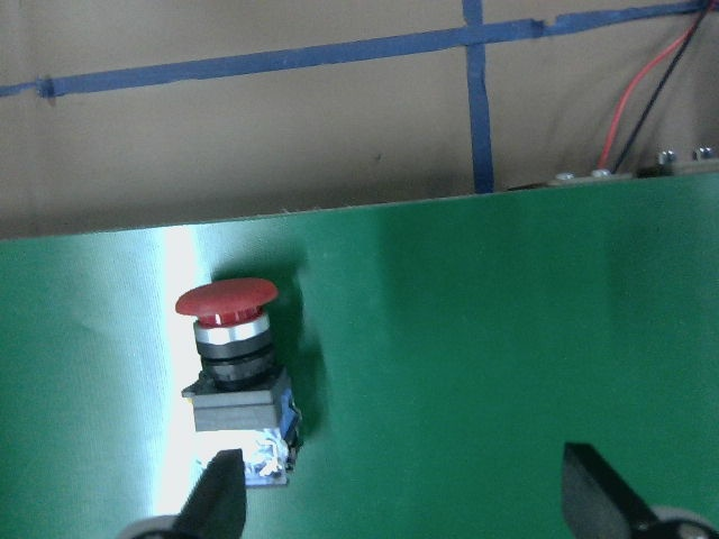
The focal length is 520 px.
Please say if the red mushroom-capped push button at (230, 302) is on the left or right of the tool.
left

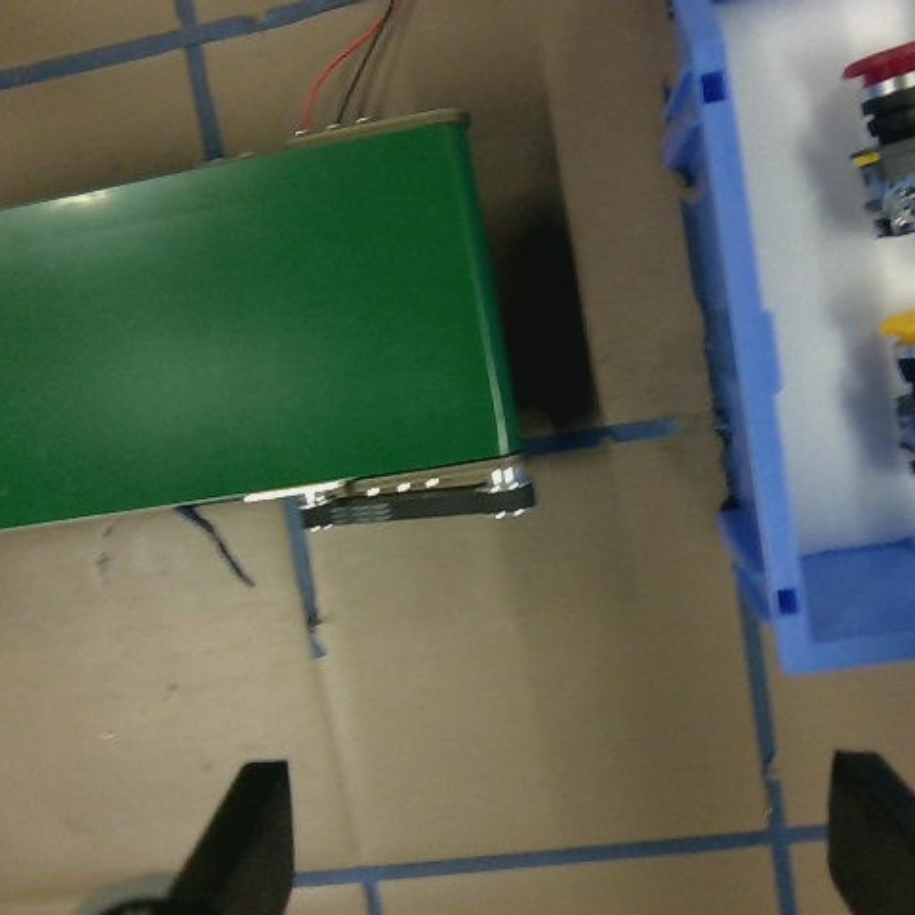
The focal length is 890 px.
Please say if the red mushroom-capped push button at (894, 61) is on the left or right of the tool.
right

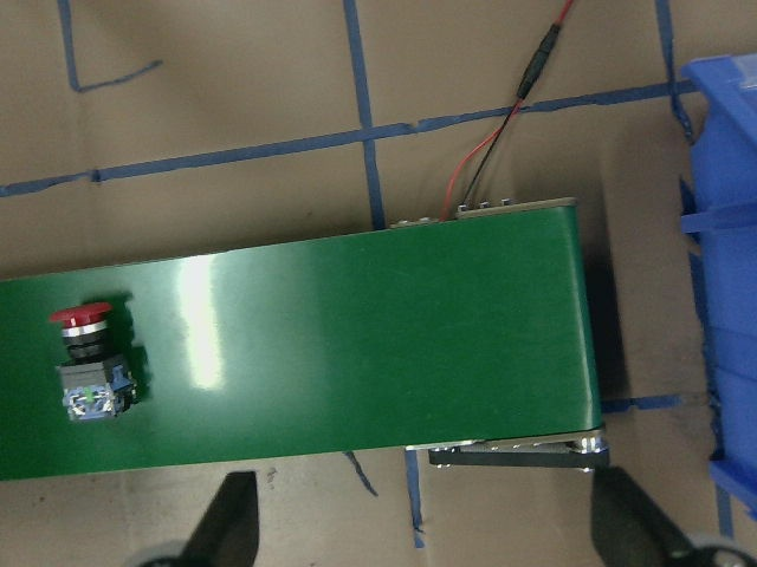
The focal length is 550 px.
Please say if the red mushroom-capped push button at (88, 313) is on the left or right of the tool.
left

